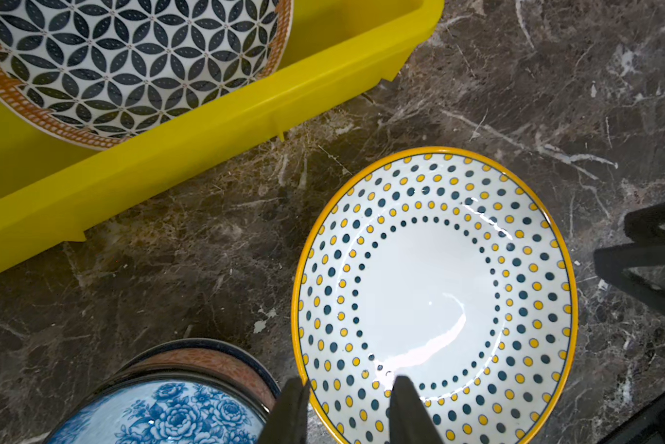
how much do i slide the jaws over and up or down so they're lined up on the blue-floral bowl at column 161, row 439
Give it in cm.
About 10.7 centimetres to the left and 10.9 centimetres down.
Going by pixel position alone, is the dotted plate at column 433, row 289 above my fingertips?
Yes.
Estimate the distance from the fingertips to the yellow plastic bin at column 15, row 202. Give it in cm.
approx 16.2 centimetres
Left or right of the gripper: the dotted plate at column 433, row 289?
Confirmed: right.
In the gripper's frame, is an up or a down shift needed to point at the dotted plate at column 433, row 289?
To aim directly at the dotted plate at column 433, row 289, the end effector must shift, in its own frame, down.
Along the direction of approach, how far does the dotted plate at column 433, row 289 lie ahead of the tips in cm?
13.5 centimetres.
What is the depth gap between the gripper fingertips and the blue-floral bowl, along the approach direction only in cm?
Close to 5.5 centimetres.
